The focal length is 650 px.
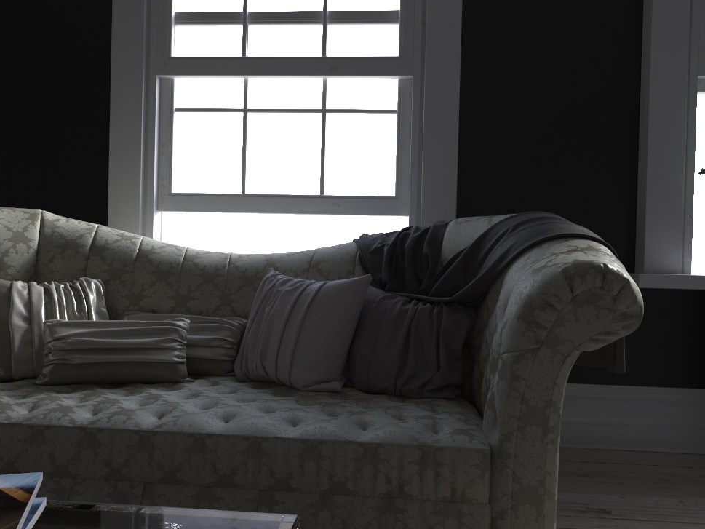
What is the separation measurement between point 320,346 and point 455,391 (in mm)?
513

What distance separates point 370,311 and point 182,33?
2002 millimetres

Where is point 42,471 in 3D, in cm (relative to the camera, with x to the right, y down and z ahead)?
(-91, 61, 190)

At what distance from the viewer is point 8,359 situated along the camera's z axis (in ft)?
7.85

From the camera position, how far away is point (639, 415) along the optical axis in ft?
10.9

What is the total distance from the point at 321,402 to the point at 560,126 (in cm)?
206

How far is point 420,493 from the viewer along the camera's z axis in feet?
5.86

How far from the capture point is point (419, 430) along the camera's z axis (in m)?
1.87

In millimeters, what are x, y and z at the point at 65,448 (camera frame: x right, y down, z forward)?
(-841, 539, 1885)

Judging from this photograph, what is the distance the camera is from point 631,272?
3.34 meters

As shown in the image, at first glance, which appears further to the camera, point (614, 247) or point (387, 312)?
point (614, 247)

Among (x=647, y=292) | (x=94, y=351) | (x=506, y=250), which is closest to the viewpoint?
(x=506, y=250)

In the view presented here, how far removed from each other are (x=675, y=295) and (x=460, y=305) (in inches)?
62.7

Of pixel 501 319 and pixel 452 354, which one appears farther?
pixel 452 354

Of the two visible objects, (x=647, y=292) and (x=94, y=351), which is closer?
(x=94, y=351)

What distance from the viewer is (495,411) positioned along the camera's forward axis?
187 cm

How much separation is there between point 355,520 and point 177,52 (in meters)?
2.68

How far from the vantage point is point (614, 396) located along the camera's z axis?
3.32 m

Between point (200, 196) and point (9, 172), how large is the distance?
1.14 metres

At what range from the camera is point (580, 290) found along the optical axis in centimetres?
172

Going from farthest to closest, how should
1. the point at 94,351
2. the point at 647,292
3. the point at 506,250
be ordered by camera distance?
1. the point at 647,292
2. the point at 94,351
3. the point at 506,250

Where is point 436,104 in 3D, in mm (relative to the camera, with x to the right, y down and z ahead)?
(430, -815, 3296)

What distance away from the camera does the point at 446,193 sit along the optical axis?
3.29 m
